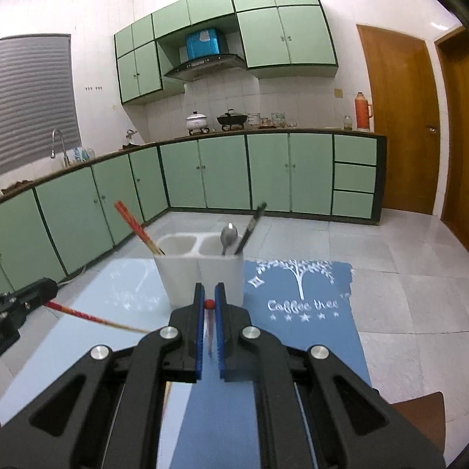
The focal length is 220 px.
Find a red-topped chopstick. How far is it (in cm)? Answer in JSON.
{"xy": [121, 207], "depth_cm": 31.5}
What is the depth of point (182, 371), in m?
0.065
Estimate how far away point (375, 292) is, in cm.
92.6
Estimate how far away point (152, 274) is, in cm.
50.5
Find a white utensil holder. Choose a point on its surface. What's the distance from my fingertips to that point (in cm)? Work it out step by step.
Where the fingertips would meet: pixel (211, 297), depth ~ 12.9 cm
White utensil holder: pixel (193, 259), depth ~ 33.6 cm
Ahead = object depth - fingertip depth = 33.6 - 12.9 = 20.7 cm
Right of the fingertips ~ -2.6 cm
Down from the fingertips ~ -0.1 cm
Straight-line distance = sqrt(ahead**2 + right**2 + down**2) = sqrt(20.7**2 + (-2.6)**2 + (-0.1)**2) = 20.9 cm
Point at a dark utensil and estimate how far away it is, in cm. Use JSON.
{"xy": [261, 209], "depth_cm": 26.2}
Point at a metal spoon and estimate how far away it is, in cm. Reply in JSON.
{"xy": [229, 235], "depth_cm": 37.4}
